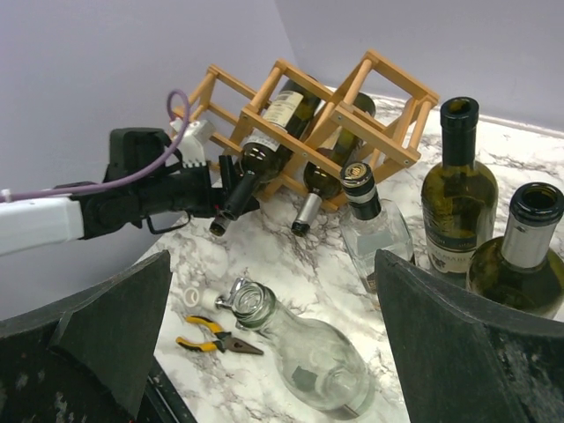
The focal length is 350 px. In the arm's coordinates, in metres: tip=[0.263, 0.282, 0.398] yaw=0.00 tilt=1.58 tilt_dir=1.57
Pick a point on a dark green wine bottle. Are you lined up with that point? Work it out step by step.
Dark green wine bottle: pixel (265, 158)
Spot straight below the gripper: (388, 420)
Gap right in the image ≈ -0.100 m
Gap up in the image ≈ 0.333 m
Image right, in the arm's axes = (cos(yaw), sin(yaw)) = (cos(0.00), sin(0.00)) = (1.000, 0.000)
Image up, in the arm's axes = (-sin(yaw), cos(yaw)) = (0.000, 1.000)
Move = gap right × image right + gap up × image up = -0.100 × (1.000, 0.000) + 0.333 × (0.000, 1.000) = (-0.100, 0.333) m
Goal = tip + move = (0.263, 0.282) + (-0.100, 0.333) = (0.163, 0.615) m
Distance to move = √((-0.100)² + 0.333²) = 0.348 m
Lined up (within 0.02 m)? 0.348 ≥ 0.02, so no
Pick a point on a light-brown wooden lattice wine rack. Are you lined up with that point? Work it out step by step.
Light-brown wooden lattice wine rack: pixel (382, 138)
Spot straight below the gripper: (388, 420)
Gap right in the image ≈ 0.072 m
Gap up in the image ≈ 0.270 m
Image right, in the arm's axes = (cos(yaw), sin(yaw)) = (cos(0.00), sin(0.00)) = (1.000, 0.000)
Image up, in the arm's axes = (-sin(yaw), cos(yaw)) = (0.000, 1.000)
Move = gap right × image right + gap up × image up = 0.072 × (1.000, 0.000) + 0.270 × (0.000, 1.000) = (0.072, 0.270) m
Goal = tip + move = (0.263, 0.282) + (0.072, 0.270) = (0.335, 0.552) m
Distance to move = √(0.072² + 0.270²) = 0.279 m
Lined up (within 0.02 m)? 0.279 ≥ 0.02, so no
